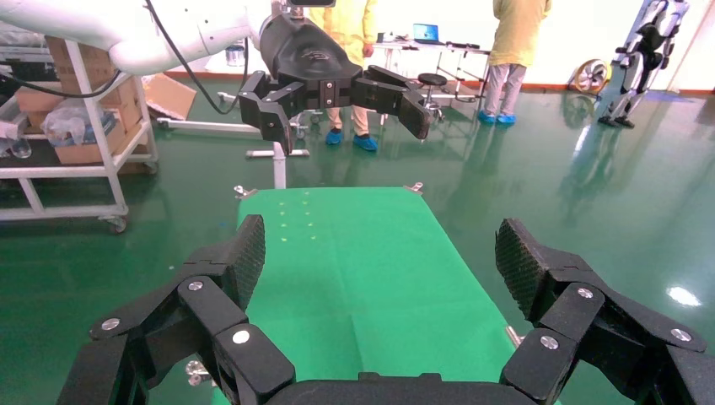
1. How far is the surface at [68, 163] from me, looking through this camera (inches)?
About 70.0in
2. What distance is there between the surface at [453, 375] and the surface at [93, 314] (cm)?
About 150.8cm
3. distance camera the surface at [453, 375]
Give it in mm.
About 662mm
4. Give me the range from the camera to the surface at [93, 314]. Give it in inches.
About 58.5in
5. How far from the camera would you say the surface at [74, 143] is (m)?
About 1.740m
